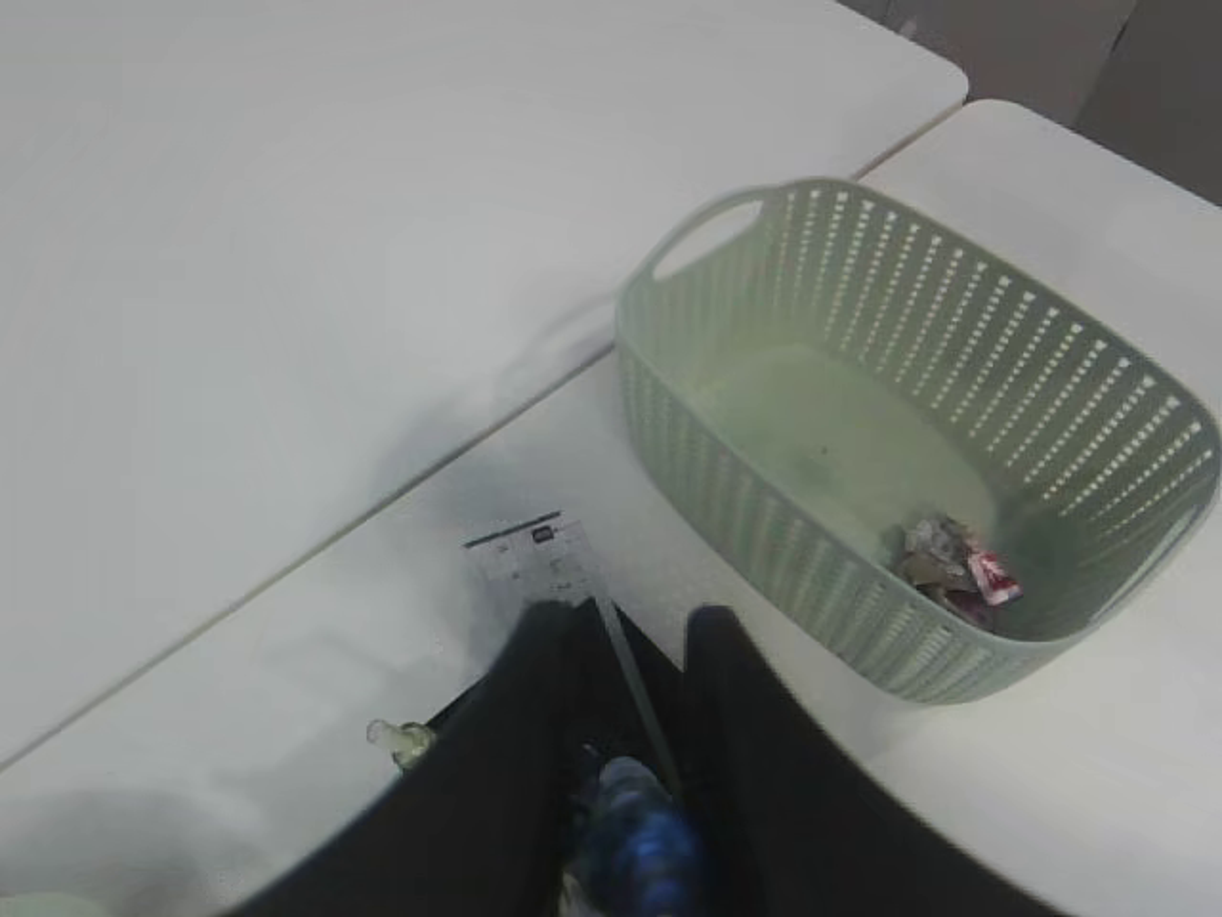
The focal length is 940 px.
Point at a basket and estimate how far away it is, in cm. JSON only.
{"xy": [846, 373], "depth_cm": 47.3}
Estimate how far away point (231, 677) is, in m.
0.37
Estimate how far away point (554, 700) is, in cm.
9.3
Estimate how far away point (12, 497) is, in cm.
41.0
